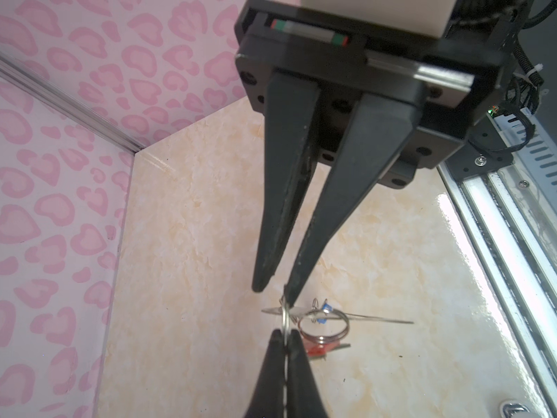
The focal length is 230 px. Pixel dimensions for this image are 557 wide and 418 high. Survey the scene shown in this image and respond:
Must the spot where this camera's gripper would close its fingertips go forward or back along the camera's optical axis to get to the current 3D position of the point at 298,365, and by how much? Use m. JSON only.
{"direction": "back", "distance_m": 0.021}

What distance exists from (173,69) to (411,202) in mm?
599

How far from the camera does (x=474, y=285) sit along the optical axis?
28.9cm

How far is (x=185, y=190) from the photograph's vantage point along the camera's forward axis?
22.50 inches

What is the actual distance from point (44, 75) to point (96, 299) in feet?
1.621

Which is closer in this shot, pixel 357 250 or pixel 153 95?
pixel 357 250

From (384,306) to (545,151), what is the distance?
11.30 inches

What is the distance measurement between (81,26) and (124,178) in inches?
13.73

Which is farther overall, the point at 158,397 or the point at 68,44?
the point at 68,44

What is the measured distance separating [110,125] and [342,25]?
0.793 m

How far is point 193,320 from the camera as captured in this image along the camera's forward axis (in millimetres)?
444

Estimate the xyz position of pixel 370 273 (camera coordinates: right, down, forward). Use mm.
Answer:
(136, 89, 343)

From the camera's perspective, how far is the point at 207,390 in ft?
1.277

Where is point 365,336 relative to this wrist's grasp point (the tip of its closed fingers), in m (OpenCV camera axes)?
(0.119, 0.114, 0.226)

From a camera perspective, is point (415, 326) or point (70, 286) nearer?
point (415, 326)

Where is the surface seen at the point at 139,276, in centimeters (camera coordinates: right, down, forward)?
(-31.6, 14.3, 54.3)

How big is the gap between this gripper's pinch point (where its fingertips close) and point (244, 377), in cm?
34.4

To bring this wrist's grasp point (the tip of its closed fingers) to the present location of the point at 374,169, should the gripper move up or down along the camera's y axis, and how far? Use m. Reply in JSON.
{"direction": "up", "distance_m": 0.064}

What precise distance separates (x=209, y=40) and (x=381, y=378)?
0.677m

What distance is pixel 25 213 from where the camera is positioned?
48.3 cm

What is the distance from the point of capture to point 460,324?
28.3 centimetres

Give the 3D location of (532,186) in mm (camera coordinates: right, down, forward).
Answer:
(329, -27, 294)

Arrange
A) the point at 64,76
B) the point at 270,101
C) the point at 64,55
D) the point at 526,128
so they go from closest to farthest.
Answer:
the point at 270,101, the point at 526,128, the point at 64,55, the point at 64,76

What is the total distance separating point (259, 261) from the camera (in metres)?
0.093

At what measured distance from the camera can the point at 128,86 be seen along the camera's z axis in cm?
59.7

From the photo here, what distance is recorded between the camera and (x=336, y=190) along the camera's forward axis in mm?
83

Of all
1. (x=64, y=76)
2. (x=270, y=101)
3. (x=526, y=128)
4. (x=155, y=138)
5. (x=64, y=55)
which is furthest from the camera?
(x=155, y=138)
